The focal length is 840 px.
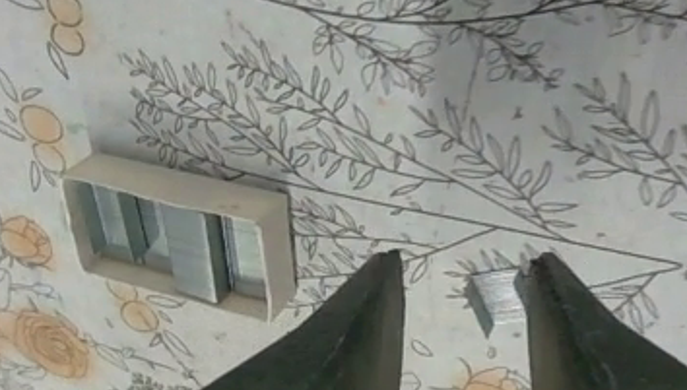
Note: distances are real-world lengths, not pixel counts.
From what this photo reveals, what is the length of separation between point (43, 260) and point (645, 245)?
17.2 centimetres

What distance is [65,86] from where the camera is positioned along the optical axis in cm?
21.6

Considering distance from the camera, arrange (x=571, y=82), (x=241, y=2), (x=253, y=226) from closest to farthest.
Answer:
(x=571, y=82)
(x=241, y=2)
(x=253, y=226)

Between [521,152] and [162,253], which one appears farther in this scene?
[162,253]

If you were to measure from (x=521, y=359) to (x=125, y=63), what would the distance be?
0.116 metres

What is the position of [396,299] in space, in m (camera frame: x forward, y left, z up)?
(0.132, -0.009, -0.016)

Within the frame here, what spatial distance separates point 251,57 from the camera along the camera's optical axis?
18.7 centimetres

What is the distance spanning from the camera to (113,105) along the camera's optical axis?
0.696ft

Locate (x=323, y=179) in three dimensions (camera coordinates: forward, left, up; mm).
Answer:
(196, 4, 4)

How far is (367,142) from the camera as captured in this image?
0.185m

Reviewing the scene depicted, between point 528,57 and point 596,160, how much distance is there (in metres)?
0.025

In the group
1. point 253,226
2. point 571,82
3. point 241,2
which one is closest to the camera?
point 571,82

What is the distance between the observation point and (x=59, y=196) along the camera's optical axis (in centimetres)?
23.8

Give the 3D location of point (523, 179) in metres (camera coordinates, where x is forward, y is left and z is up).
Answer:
(0.173, -0.038, 0.003)

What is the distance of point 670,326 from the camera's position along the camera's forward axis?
17.6cm

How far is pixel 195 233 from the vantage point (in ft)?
0.674

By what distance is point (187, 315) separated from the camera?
24.2 centimetres

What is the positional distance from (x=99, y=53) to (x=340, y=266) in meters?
0.075

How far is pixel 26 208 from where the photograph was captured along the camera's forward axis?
24.7 cm

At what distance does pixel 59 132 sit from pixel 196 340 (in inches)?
2.67

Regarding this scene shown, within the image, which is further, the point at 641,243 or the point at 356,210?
the point at 356,210

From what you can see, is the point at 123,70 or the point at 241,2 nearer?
the point at 241,2
